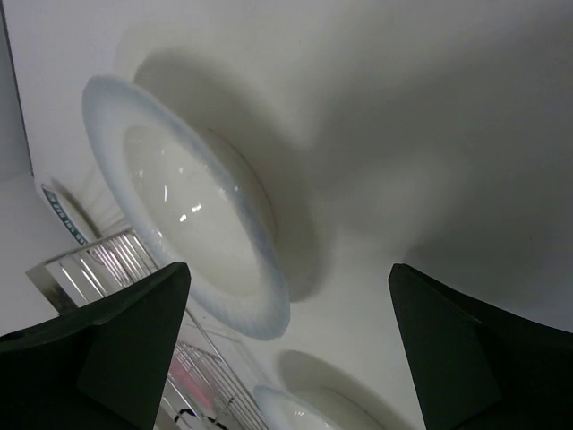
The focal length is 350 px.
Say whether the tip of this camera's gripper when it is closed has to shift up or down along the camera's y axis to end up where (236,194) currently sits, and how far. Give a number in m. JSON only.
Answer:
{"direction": "up", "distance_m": 0.032}

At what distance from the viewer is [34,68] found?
14.03 inches

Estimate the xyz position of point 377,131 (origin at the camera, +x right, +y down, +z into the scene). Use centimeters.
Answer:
(3.1, -3.2, 12.8)

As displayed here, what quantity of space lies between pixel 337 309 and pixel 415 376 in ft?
0.32

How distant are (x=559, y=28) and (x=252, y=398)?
0.54 m

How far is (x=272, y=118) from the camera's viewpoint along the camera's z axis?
0.16 m

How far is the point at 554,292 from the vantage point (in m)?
0.12

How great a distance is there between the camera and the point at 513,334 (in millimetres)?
73

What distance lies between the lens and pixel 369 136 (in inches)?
5.18

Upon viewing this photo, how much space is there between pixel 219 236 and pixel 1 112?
56.9 centimetres

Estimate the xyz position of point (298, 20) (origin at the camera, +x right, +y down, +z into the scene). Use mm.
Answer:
(2, -71, 125)

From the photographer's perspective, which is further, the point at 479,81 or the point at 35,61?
the point at 35,61

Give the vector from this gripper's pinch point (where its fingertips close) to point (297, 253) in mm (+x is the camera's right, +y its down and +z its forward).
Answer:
(6, -1, 60)

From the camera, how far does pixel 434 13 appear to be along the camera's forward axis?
0.315 ft

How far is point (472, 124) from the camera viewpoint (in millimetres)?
105

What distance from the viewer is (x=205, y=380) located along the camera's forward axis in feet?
2.23

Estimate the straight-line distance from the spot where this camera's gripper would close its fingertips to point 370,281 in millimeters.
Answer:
52

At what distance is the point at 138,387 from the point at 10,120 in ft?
2.39

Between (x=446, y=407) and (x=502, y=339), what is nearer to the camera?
(x=502, y=339)

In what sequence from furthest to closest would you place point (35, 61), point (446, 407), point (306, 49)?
point (35, 61), point (306, 49), point (446, 407)

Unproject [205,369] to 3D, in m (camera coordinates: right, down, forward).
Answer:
(-0.157, 0.268, 0.627)

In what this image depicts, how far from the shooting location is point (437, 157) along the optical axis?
0.12 m

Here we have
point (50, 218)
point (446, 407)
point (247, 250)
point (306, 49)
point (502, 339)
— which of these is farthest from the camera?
point (50, 218)

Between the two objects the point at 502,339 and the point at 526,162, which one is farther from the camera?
the point at 526,162

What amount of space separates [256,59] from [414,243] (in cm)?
10.1

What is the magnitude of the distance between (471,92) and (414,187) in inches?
1.55

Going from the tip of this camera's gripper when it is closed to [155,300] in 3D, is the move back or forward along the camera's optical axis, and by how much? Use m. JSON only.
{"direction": "back", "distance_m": 0.037}
